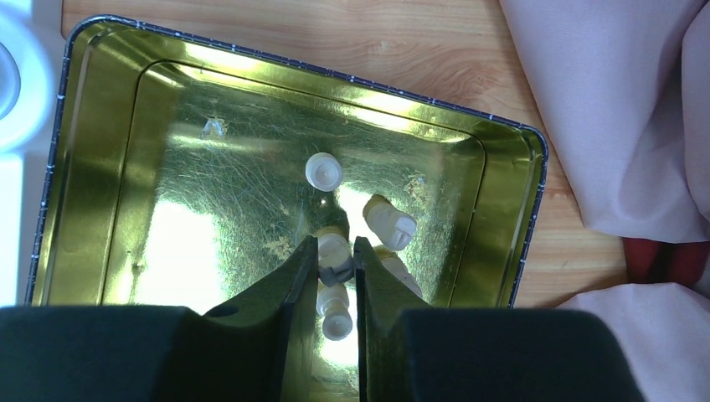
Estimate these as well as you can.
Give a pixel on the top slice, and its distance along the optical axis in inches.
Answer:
Not found.
